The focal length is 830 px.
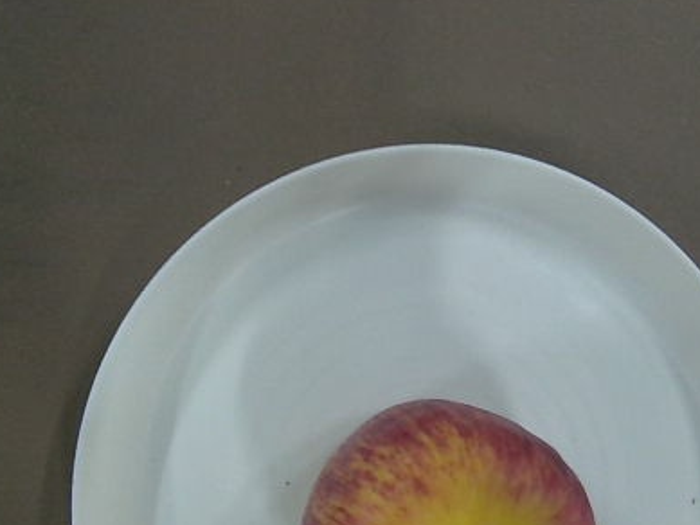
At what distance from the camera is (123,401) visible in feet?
0.704

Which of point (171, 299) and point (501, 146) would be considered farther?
point (501, 146)

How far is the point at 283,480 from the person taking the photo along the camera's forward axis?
0.223 m

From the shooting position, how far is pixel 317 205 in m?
0.223

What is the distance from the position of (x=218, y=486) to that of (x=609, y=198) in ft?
0.425

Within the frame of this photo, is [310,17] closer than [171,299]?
No

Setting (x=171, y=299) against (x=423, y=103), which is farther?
(x=423, y=103)

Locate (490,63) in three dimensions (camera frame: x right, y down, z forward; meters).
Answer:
(0.040, -0.056, 0.241)

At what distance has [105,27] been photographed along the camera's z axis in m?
0.239

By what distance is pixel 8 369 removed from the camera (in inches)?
9.08

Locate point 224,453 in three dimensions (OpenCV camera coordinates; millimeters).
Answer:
(-34, 52, 223)

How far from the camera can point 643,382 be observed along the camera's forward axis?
22.7 cm

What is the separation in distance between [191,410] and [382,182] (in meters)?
0.080

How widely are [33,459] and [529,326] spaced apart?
0.141 metres

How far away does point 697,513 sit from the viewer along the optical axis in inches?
8.79

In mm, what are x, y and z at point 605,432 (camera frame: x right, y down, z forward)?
(71, 47, 226)

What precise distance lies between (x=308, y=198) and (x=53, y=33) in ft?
0.284

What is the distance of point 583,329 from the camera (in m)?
0.228

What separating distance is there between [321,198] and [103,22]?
8.0 centimetres

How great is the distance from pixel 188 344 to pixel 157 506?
4.4 centimetres

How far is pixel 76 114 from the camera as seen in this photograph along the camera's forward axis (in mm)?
237
